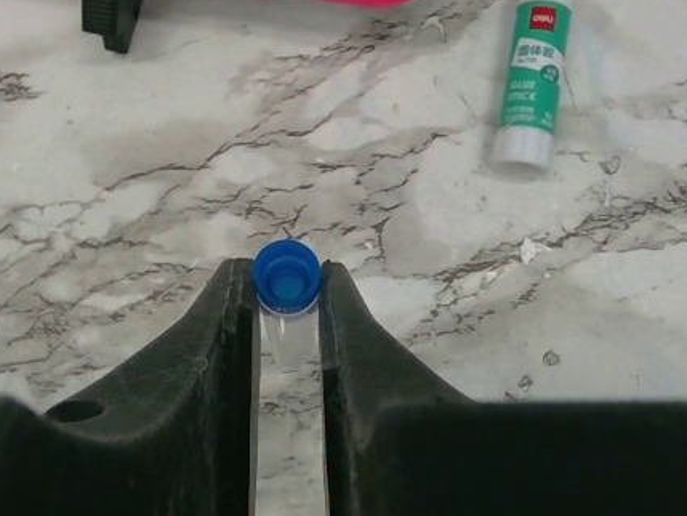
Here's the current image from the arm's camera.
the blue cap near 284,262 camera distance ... 12.8 centimeters
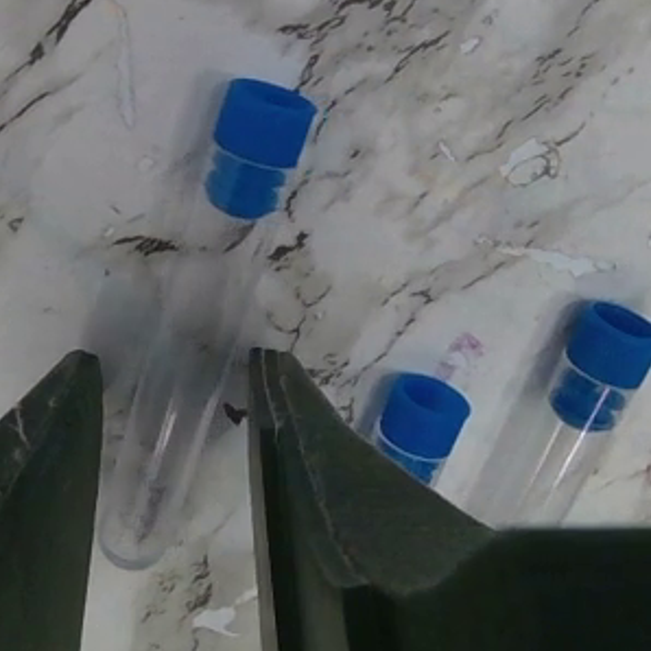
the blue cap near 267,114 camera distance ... 12.9 centimeters
